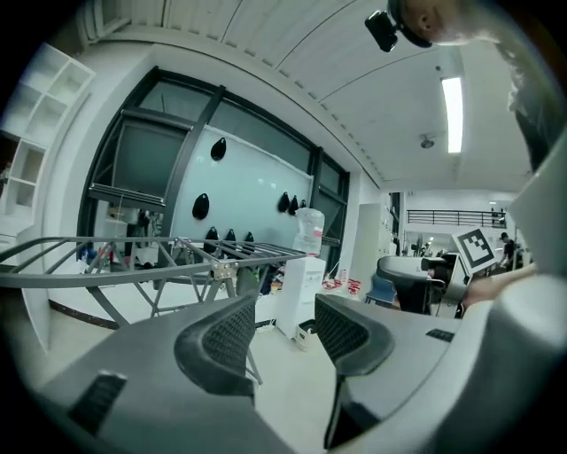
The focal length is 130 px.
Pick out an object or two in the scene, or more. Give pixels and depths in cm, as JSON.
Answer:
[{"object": "rack", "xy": [177, 254], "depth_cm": 58.7}]

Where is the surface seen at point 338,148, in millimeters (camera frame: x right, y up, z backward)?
(878, 1283, -1937)

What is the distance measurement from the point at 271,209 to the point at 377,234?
166.9cm

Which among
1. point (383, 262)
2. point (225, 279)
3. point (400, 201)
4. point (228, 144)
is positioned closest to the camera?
point (383, 262)

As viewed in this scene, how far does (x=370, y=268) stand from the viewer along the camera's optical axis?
71.66 inches

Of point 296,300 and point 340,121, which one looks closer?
point 296,300

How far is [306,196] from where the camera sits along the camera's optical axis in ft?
6.366

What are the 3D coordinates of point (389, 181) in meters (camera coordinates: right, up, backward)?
(2.560, 1.118, -2.731)

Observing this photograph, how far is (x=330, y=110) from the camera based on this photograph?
58.62 inches

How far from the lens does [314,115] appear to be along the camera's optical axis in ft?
4.812

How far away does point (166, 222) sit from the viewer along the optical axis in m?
0.933

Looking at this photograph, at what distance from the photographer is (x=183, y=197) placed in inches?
42.51

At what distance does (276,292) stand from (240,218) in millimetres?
875

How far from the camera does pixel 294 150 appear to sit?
1875 millimetres

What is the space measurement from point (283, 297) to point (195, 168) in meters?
1.543

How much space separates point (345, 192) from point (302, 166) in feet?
3.520

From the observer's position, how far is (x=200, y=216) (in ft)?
3.800

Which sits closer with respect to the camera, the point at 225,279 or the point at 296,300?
the point at 225,279
